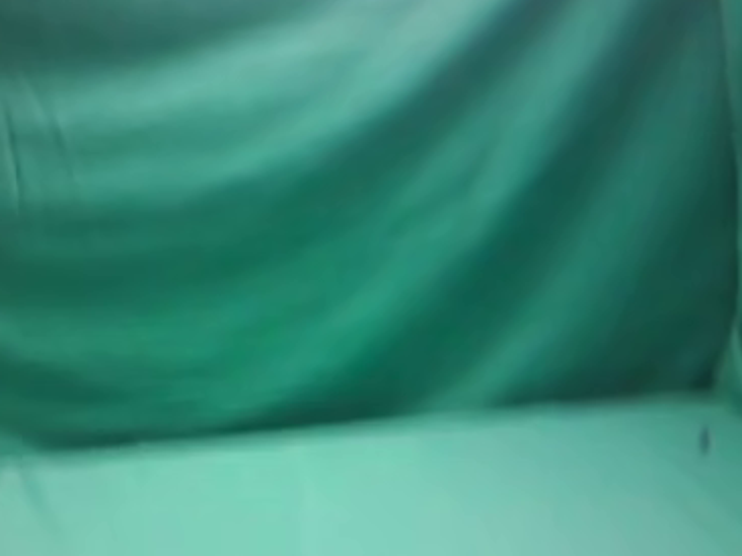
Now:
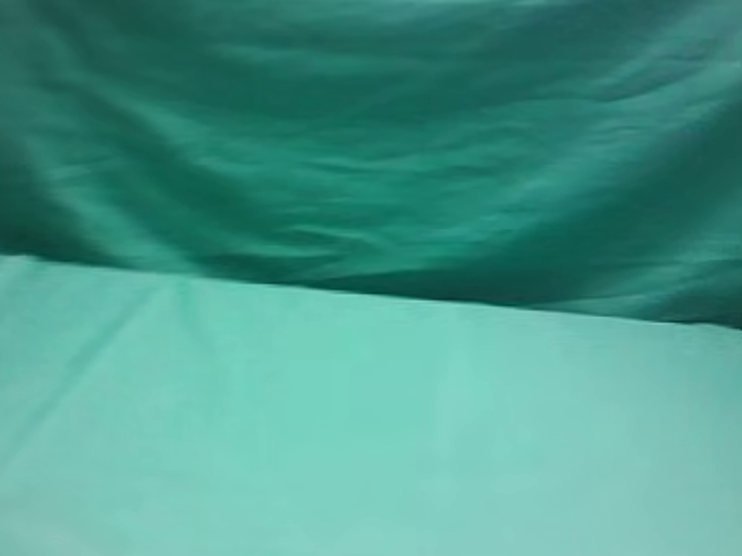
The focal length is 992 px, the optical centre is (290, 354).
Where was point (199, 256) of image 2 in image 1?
[34, 439]
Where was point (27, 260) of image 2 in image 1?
out of view
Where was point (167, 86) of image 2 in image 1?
out of view
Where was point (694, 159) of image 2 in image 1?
[488, 260]
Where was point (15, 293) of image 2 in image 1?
out of view
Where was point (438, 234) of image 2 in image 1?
[271, 374]
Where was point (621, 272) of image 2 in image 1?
[450, 376]
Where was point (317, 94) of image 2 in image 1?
[122, 265]
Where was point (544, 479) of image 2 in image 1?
out of view
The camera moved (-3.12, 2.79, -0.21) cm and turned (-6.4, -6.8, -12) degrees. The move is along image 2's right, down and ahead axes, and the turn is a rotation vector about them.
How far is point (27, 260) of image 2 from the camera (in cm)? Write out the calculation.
Match in image 1: out of view, so can't triangulate
Depth ≈ 82.6 cm
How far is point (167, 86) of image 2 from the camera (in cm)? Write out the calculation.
Match in image 1: out of view, so can't triangulate
Depth ≈ 74.3 cm
